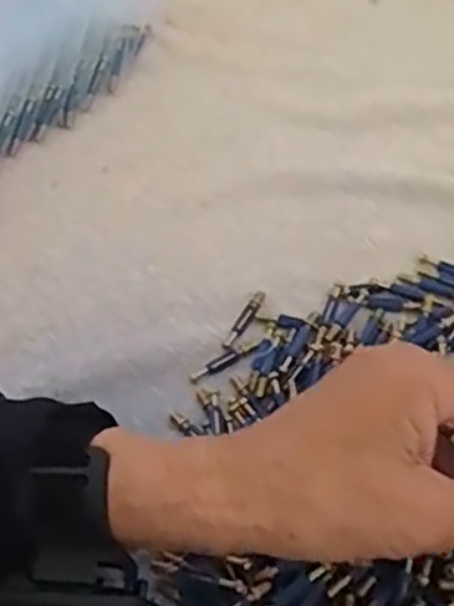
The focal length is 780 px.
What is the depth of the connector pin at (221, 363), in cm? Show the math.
Edges: (191, 381), (259, 343)
Real size ≈ 4.0 cm
Size in pixels = √((259 - 191)² + (381 - 343)²) = 78 px
Depth = focal length × real size / size in pixels = 780 × 4.0 / 78 = 40.0 cm
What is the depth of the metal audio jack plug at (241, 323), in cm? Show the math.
Edges: (263, 292), (226, 348)
Real size ≈ 3.5 cm
Size in pixels = √((263 - 226)² + (348 - 292)²) = 67 px
Depth = focal length × real size / size in pixels = 780 × 3.5 / 67 = 40.7 cm
